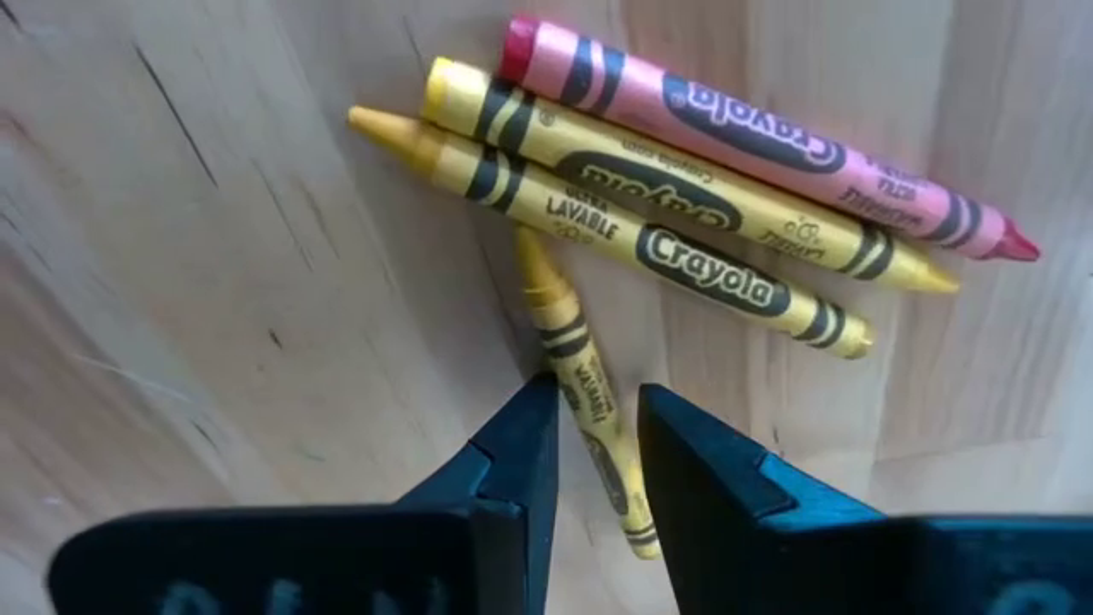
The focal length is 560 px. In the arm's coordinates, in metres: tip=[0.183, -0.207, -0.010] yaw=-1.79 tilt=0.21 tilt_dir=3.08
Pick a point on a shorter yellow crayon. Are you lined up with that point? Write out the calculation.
Shorter yellow crayon: pixel (578, 363)
Where the gripper would land: (609, 403)
Error right in the picture ≈ -0.007 m
Error up in the picture ≈ 0.012 m
Picture right, in the arm's axes = (cos(yaw), sin(yaw)) = (cos(-1.79), sin(-1.79)) = (-0.217, -0.976)
Picture up, in the arm's axes = (-sin(yaw), cos(yaw)) = (0.976, -0.217)
Move = error right × picture right + error up × picture up = -0.007 × (-0.217, -0.976) + 0.012 × (0.976, -0.217) = (0.013, 0.004) m
Target = tip + move = (0.183, -0.207) + (0.013, 0.004) = (0.196, -0.203) m
Length of the move = √(0.013² + 0.004²) = 0.014 m
Lined up (within 0.02 m)? 0.014 < 0.02, so yes
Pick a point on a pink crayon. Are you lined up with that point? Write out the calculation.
Pink crayon: pixel (769, 140)
Where the gripper would land: (609, 403)
Error right in the picture ≈ 0.019 m
Error up in the picture ≈ 0.052 m
Picture right, in the arm's axes = (cos(yaw), sin(yaw)) = (cos(-1.79), sin(-1.79)) = (-0.217, -0.976)
Picture up, in the arm's axes = (-sin(yaw), cos(yaw)) = (0.976, -0.217)
Move = error right × picture right + error up × picture up = 0.019 × (-0.217, -0.976) + 0.052 × (0.976, -0.217) = (0.047, -0.030) m
Target = tip + move = (0.183, -0.207) + (0.047, -0.030) = (0.230, -0.237) m
Length of the move = √(0.047² + (-0.030)²) = 0.056 m
Lined up (within 0.02 m)? 0.056 ≥ 0.02, so no
